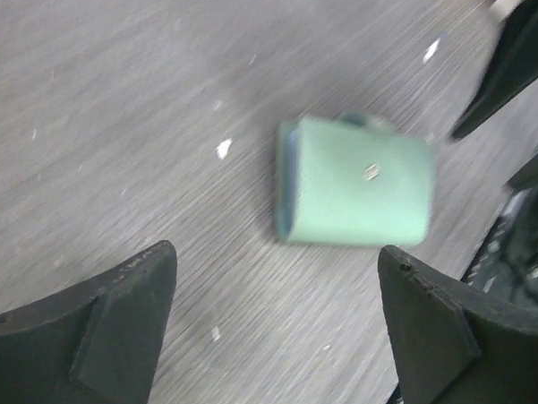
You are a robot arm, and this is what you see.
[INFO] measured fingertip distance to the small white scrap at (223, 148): 104 millimeters.
